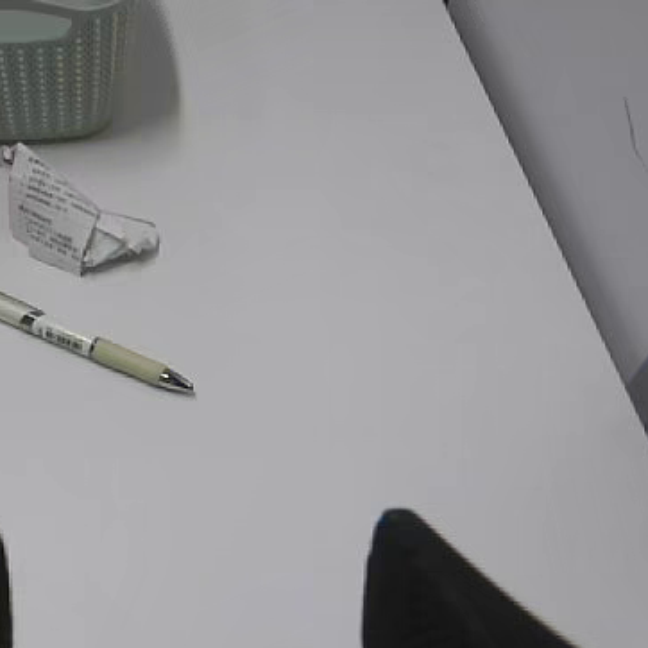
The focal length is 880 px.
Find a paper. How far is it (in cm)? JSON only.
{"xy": [68, 233], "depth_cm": 46.1}
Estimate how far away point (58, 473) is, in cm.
39.4
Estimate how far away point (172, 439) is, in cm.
40.9
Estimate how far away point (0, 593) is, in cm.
11.2
